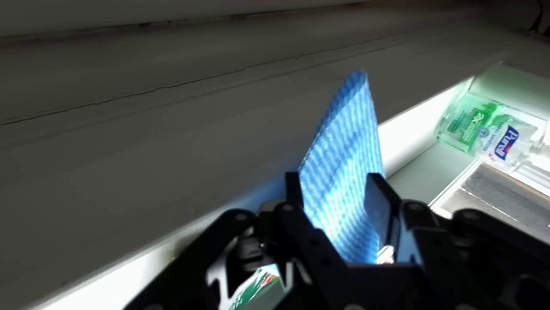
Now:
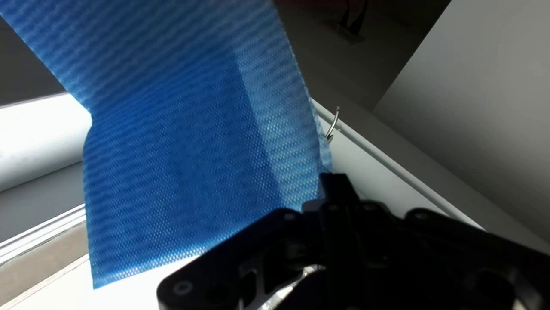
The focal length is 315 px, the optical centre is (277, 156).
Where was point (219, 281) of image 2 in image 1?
on the gripper
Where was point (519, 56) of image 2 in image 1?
out of view
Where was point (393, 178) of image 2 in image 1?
out of view
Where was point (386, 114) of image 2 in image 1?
out of view
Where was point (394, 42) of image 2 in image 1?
out of view
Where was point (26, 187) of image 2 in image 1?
hidden
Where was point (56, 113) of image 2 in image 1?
[383, 139]
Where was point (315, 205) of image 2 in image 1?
on the gripper
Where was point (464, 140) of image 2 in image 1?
out of view
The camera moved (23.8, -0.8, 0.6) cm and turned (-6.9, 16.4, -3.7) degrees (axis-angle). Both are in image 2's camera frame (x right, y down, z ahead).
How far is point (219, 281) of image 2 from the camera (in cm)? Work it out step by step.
Same point in image 1: it moves with the camera, so can't triangulate
Depth by eye ≈ 8.8 cm
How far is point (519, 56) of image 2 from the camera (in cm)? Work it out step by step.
Same point in image 1: out of view, so can't triangulate
Depth by eye ≈ 44.0 cm
